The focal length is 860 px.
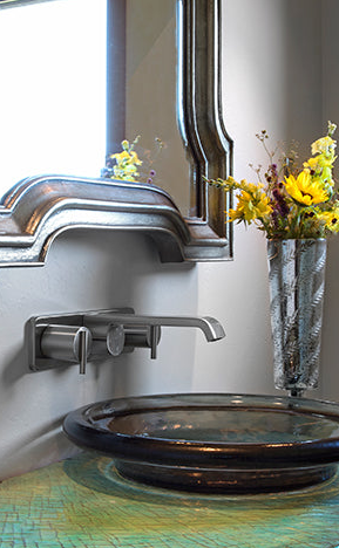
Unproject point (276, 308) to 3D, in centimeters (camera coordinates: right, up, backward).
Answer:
(19, -6, -153)

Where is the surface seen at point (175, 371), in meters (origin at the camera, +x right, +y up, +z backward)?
(0.01, -0.17, -1.47)

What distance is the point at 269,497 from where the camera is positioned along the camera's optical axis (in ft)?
3.16

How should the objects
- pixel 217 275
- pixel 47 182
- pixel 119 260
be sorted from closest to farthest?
1. pixel 47 182
2. pixel 119 260
3. pixel 217 275

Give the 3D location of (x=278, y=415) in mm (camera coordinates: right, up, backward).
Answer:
(154, -201, -1226)

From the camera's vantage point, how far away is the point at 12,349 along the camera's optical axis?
1068 mm

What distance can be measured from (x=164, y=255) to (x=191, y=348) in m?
0.19

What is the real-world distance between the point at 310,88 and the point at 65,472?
1.28 metres

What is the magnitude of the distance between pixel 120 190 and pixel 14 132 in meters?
0.22

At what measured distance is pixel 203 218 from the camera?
151 cm

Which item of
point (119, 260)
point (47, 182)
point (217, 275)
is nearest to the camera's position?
point (47, 182)

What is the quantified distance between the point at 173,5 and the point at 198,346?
58 centimetres

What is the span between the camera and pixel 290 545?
80 cm

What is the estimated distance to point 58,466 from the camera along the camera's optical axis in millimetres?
1115

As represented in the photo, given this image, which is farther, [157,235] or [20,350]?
[157,235]

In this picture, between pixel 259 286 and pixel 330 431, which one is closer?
pixel 330 431

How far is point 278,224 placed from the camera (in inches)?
60.4

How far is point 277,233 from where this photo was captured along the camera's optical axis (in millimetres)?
1535

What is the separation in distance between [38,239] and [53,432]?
277 millimetres

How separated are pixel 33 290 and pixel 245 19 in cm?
89

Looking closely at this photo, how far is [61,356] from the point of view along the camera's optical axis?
42.6 inches

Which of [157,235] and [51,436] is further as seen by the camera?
[157,235]

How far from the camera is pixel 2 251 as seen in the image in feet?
3.26
